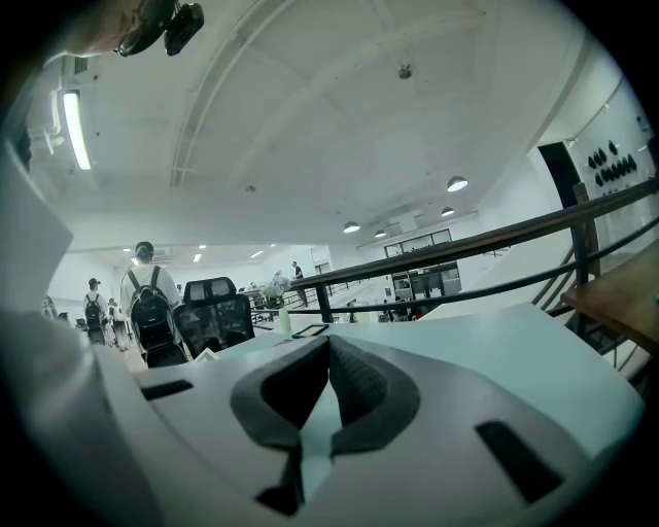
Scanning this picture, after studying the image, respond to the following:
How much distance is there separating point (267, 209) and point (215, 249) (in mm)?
2524

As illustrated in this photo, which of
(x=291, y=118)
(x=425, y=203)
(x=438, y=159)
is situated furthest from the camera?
(x=425, y=203)

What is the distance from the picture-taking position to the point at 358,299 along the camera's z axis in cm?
531.1

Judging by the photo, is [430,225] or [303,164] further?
[430,225]

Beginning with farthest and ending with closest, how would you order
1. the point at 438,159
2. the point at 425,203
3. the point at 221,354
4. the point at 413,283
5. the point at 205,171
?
the point at 413,283
the point at 425,203
the point at 438,159
the point at 205,171
the point at 221,354

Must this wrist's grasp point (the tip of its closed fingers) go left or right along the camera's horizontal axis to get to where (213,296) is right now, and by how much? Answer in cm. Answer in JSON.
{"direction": "left", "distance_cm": 75.6}

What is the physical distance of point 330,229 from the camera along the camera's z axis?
15.718 feet

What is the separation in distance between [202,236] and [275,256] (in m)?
3.346

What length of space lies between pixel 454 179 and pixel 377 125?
1942mm

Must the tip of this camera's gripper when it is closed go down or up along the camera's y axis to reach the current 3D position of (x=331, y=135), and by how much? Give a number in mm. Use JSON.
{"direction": "up", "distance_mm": 2307}

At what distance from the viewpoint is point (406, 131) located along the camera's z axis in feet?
7.417

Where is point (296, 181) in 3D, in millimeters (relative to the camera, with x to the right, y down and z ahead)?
(-772, -1801, 3222)

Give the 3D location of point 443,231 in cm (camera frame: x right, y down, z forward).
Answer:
(419.9, -115.3, 501.5)

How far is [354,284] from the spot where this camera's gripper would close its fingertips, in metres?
5.365

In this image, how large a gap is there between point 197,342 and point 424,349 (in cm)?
108.8

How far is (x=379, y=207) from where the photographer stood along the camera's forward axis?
483.2cm

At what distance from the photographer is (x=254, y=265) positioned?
17.601 ft

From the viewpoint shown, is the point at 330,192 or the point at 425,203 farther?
the point at 425,203

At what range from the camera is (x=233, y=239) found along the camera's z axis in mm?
2833

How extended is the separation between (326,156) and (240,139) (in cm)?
163.2

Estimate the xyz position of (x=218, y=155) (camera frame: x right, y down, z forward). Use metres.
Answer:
(-1.940, -1.845, 2.049)

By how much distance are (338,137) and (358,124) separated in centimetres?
43.8

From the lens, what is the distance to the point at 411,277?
563.8cm

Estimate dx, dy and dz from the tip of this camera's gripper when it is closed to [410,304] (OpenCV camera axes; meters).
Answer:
(0.373, 0.141, 0.550)

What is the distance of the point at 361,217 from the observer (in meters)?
5.281

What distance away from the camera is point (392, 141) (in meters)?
2.527
